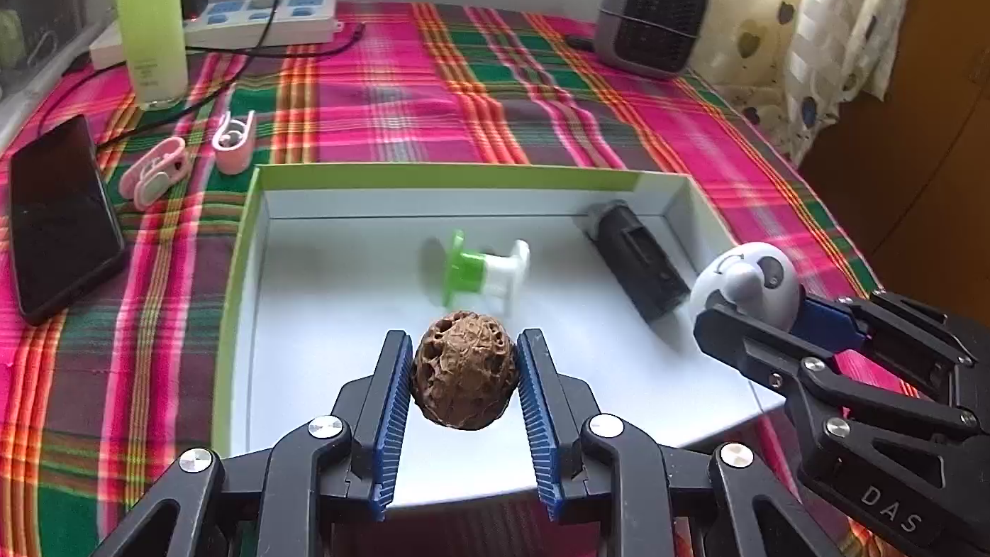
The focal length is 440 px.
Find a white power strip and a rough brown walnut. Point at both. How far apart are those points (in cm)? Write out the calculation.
White power strip: at (303, 20), depth ≈ 33.2 cm
Rough brown walnut: at (464, 372), depth ≈ 10.0 cm
Gap across the image ≈ 25.9 cm
Depth gap = 33.2 − 10.0 = 23.2 cm
Distance = √(gap across the image² + depth gap²) = √(25.9² + 23.2²) = 34.8 cm
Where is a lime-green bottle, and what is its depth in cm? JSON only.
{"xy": [149, 16], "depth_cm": 21.0}
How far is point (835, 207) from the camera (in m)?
0.76
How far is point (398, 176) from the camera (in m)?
0.20
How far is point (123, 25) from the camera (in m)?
0.20
